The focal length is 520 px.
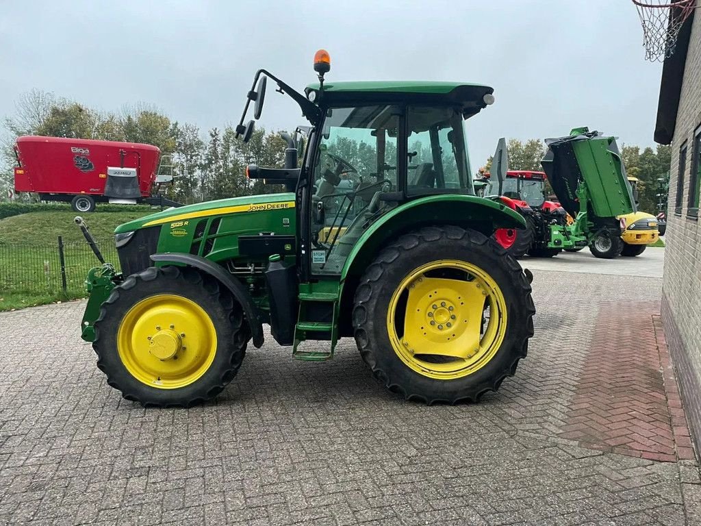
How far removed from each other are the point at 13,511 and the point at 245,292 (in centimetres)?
190

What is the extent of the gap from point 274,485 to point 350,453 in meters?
0.56

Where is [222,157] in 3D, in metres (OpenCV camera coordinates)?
(-7.88, -6.49, 32.34)

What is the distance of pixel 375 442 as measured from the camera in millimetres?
3330

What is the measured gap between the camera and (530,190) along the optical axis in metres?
17.4

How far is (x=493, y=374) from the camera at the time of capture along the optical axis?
3.96 m

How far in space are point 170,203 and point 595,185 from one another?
11696 millimetres

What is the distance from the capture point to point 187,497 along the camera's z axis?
2.70 meters

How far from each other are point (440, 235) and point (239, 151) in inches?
1125

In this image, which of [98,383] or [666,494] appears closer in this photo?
[666,494]

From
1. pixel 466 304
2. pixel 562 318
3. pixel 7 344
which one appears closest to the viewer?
pixel 466 304

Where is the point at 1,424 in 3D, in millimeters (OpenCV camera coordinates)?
(-2416, 1117, 3629)

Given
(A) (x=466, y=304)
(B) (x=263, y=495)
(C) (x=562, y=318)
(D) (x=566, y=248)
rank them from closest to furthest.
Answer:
(B) (x=263, y=495), (A) (x=466, y=304), (C) (x=562, y=318), (D) (x=566, y=248)

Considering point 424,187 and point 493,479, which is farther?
point 424,187

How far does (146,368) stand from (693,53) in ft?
20.3

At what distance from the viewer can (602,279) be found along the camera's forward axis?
1198 centimetres

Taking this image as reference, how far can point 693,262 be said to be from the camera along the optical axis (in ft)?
13.6

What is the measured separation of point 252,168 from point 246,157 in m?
26.8

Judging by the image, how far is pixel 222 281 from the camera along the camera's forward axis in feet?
12.6

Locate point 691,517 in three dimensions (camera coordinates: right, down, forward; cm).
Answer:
(165, 123, 253)

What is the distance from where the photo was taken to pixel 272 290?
3.97 meters

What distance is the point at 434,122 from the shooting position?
414cm

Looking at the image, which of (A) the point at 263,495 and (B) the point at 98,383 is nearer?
(A) the point at 263,495
